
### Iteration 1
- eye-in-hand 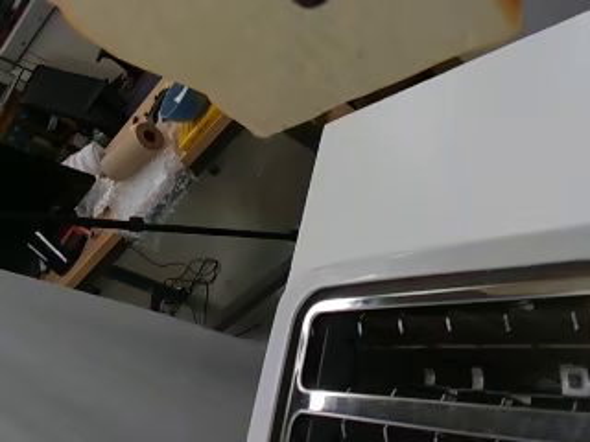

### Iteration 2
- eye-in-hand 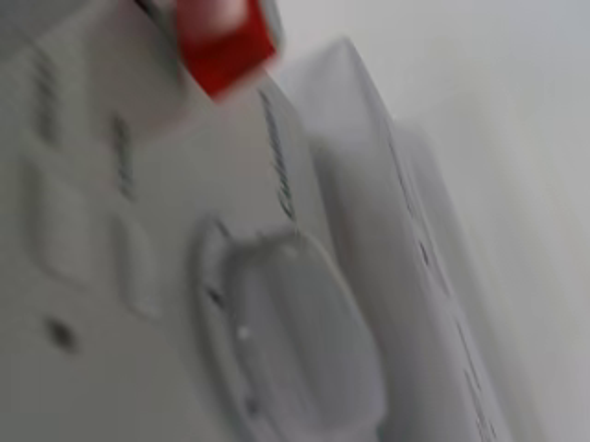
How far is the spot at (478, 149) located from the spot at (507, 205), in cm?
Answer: 3.3 cm
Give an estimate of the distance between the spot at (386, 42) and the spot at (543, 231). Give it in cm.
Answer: 14.3 cm
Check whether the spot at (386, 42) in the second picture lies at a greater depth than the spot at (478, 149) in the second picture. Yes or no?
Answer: yes
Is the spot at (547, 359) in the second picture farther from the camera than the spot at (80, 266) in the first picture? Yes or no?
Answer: no
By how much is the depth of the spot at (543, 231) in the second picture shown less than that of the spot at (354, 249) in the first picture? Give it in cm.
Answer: 42.0 cm
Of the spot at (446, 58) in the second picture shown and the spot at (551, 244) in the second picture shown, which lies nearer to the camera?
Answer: the spot at (551, 244) in the second picture shown
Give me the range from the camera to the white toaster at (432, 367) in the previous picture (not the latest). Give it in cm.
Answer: 26.2 cm
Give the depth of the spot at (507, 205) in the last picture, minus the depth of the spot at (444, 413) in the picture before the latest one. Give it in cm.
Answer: 4.0 cm
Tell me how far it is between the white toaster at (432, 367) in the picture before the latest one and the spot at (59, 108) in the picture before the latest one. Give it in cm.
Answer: 333.8 cm
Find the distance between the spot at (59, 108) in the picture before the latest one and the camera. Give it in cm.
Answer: 320.1 cm
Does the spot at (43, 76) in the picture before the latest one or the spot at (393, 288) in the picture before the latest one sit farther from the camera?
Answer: the spot at (43, 76) in the picture before the latest one
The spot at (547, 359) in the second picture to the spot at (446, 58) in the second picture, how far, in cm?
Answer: 16.0 cm
